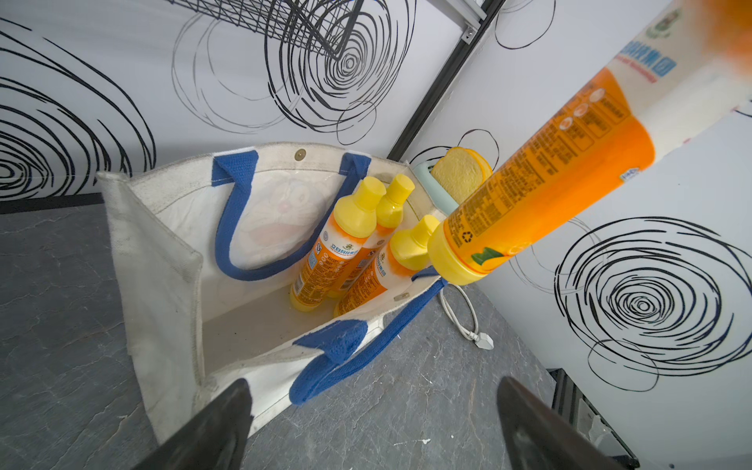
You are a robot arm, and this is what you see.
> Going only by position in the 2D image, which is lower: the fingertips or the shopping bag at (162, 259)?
the fingertips
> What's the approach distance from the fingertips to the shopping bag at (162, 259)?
3.0 inches
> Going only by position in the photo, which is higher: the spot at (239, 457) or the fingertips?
the fingertips
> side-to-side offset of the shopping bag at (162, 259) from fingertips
5.1 inches to the left
